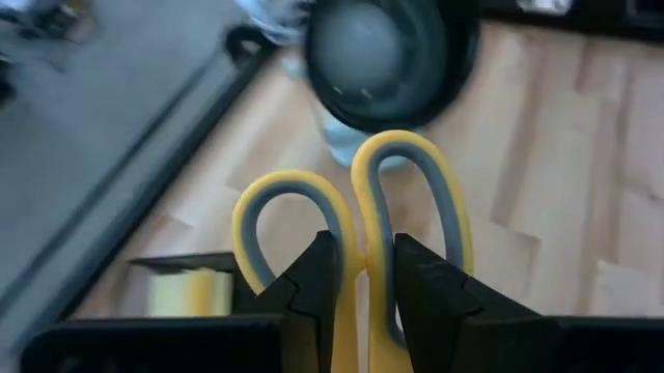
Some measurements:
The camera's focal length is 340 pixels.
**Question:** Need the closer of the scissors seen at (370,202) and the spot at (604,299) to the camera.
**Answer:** scissors seen at (370,202)

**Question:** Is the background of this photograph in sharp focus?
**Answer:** No, the background is noticeably blurred.

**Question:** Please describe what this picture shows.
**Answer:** A gripper holds a pair of scissors by looped handles above a wooden surface, with a dark round vessel and other blurred items behind.

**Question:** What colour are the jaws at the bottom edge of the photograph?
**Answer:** The jaws are black.

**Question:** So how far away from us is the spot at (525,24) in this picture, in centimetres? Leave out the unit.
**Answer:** 39.7

